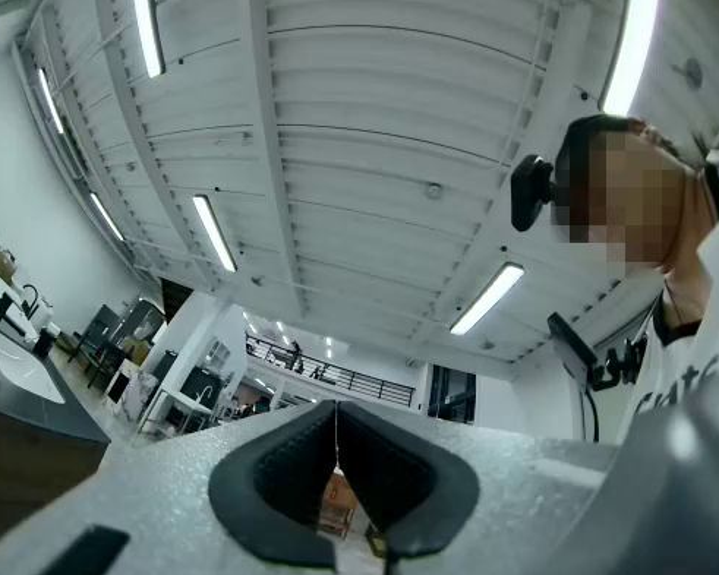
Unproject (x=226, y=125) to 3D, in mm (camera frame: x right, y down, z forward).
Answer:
(-1219, -1562, 1609)

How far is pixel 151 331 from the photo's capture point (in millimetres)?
3709

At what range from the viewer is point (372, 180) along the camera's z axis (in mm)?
1828

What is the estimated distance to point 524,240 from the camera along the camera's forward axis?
189.1cm

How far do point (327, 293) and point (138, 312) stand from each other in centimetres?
436.0

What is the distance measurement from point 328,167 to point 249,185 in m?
0.955

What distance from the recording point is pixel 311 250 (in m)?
2.681

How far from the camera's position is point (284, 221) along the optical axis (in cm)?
224.8

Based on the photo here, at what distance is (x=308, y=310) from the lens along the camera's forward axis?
387.1 centimetres

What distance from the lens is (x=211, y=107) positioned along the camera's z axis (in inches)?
58.12

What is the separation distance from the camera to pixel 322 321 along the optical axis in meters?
3.893

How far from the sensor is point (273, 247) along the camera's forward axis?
2797mm

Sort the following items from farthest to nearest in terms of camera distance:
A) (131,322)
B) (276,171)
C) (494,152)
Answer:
1. (131,322)
2. (276,171)
3. (494,152)

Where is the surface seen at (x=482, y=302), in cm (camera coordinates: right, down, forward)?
(125.4, 14.3, 213.8)

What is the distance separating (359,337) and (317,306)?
921mm

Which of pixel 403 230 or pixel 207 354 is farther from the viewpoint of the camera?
pixel 207 354

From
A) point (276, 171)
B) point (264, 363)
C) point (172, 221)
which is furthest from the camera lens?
point (264, 363)

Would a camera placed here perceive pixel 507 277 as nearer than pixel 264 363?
Yes

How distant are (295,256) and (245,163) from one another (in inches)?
49.78

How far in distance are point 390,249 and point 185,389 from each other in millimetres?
3838

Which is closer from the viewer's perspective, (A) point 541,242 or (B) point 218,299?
(A) point 541,242

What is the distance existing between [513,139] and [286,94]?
173.2 cm

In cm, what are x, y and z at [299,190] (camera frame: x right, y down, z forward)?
(-58.2, -96.7, 205.4)
